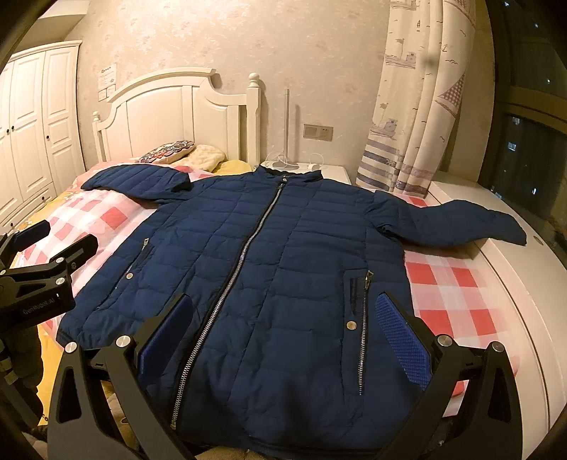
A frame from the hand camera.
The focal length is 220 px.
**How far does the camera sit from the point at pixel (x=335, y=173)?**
~118.7 cm

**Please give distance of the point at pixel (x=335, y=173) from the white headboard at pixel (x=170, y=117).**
~116.7 cm

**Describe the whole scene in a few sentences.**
A navy quilted jacket is spread out on a bed with red-and-white checked bedding, its sleeves stretched to either side. Behind it are a white headboard, a few pillows and a patterned wall, with a white wardrobe on the left and a curtain and dark window on the right. Black gripper parts reach in from the bottom and left edges.

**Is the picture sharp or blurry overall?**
Sharp and clear

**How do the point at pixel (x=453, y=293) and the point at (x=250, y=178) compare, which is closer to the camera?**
the point at pixel (x=453, y=293)

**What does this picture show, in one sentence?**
A robot gripper's view of a navy quilted jacket laid out on a checked bed in a bedroom.

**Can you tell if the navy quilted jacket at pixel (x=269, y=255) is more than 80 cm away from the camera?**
no

